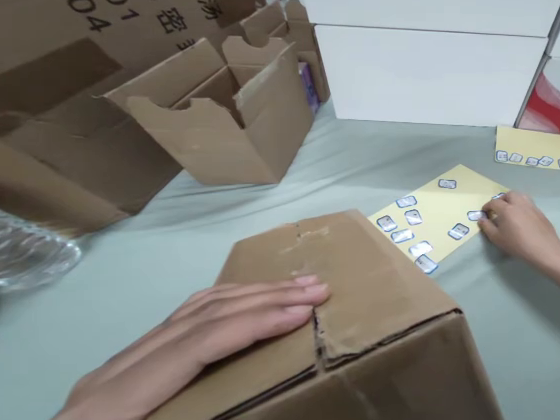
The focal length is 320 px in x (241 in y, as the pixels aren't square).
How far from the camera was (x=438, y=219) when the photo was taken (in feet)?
1.291

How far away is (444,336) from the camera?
12.5 centimetres

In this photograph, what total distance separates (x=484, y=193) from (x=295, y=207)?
0.271 m

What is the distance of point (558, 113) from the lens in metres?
0.387

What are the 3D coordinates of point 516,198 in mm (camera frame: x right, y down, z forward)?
(277, -7, 324)

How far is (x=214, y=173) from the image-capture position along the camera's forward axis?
0.511m

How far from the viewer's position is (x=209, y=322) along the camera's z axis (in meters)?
0.163

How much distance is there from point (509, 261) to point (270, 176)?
35.4 cm

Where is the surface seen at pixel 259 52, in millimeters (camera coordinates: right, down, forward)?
(-39, -315, 494)

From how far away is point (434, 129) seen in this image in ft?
1.699

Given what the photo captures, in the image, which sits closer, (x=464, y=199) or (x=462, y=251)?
(x=462, y=251)

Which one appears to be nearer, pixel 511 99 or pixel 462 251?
pixel 462 251

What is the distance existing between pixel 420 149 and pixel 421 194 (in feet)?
0.418

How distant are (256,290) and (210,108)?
0.933 feet

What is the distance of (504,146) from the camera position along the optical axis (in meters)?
0.438

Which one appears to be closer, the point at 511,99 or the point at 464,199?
the point at 464,199

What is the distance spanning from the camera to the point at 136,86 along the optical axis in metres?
0.423

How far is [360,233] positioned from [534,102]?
1.447ft

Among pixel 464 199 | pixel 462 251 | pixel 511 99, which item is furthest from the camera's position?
pixel 511 99

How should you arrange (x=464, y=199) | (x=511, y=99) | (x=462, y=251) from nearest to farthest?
1. (x=462, y=251)
2. (x=464, y=199)
3. (x=511, y=99)

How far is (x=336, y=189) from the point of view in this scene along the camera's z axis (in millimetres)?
485

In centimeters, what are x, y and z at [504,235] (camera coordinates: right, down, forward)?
(23.5, 4.7, 30.3)

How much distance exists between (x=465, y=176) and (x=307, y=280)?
36.3 centimetres
